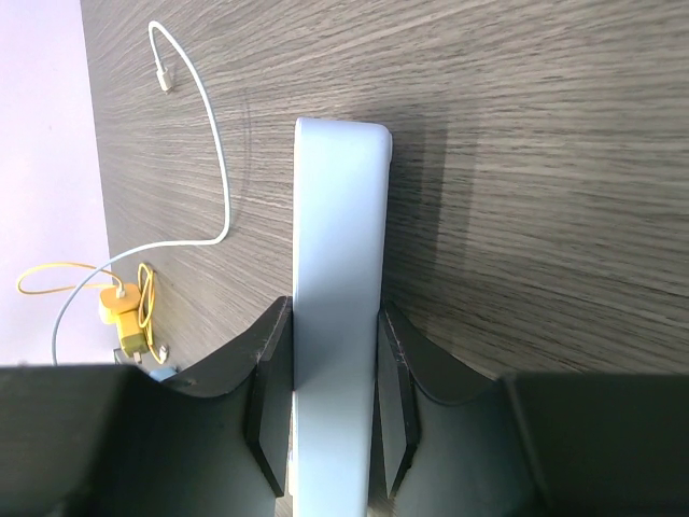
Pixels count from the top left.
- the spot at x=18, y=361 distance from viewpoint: 683 mm.
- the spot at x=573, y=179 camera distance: 102 mm.
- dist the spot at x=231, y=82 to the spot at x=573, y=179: 202 mm.
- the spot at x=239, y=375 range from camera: 77 mm.
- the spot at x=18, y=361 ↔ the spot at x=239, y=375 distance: 810 mm.
